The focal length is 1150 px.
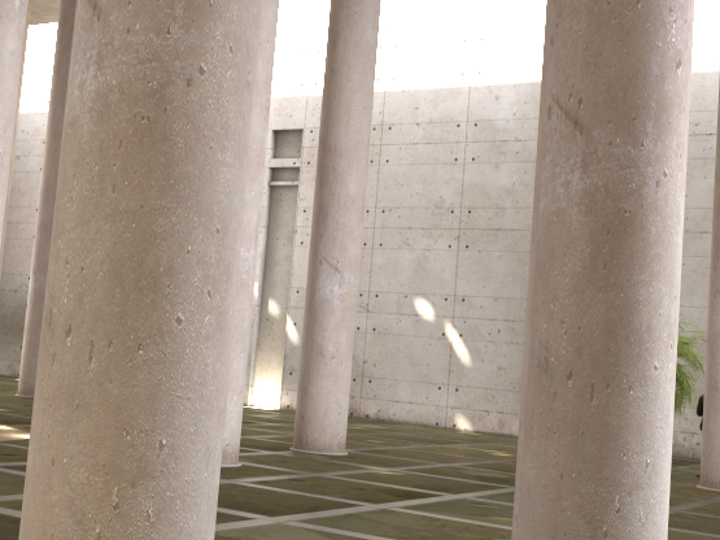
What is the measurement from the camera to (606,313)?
5.98 metres

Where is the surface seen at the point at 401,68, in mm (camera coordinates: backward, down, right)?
(-28961, -5081, 1039)

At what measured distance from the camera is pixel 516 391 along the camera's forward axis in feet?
87.1

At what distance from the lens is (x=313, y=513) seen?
10.6m

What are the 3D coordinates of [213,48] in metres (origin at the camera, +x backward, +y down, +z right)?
(-4.61, -0.90, -0.59)

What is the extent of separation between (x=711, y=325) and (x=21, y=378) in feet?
48.9

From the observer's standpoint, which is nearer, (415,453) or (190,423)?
(190,423)

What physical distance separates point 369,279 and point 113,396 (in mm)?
24383

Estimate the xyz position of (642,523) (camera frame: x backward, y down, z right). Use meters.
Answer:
(-5.95, 1.28, 1.42)

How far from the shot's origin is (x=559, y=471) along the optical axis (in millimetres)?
5988

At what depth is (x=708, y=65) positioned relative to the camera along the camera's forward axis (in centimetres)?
2521

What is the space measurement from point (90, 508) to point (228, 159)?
1.49 metres

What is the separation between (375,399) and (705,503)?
1381 centimetres

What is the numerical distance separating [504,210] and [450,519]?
16761 millimetres

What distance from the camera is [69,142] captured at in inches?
183

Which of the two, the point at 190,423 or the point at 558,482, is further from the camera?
the point at 558,482

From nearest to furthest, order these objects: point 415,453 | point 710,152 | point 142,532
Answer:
point 142,532 → point 415,453 → point 710,152

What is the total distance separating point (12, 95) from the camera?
37.4 feet

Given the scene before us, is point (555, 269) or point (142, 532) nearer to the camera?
point (142, 532)

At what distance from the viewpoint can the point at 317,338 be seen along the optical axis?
17349mm

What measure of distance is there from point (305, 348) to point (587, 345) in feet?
38.3

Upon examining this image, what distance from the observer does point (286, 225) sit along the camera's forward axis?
30.4 metres

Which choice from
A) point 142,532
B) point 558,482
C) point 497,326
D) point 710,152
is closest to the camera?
point 142,532
